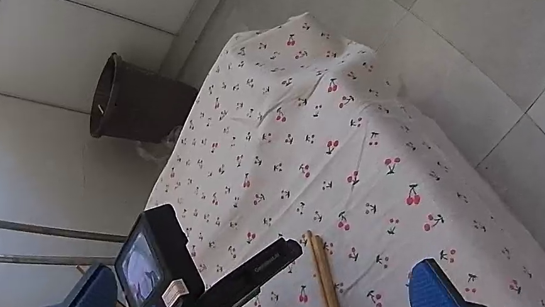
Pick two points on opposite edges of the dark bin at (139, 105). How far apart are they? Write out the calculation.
True size ≈ 21.3 cm
Edges: (125, 138), (154, 73)
Size in pixels = √((154 − 125)² + (138 − 73)²) = 71 px
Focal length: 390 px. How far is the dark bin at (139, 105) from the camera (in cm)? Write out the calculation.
Depth = focal length × true size ÷ size in pixels = 390 × 21.3 ÷ 71 = 117.0 cm
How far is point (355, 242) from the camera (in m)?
0.333
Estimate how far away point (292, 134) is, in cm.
42.8
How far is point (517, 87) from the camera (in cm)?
46.0
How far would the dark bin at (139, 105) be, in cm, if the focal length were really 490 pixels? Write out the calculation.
Depth = focal length × true size ÷ size in pixels = 490 × 21.3 ÷ 71 = 147.0 cm
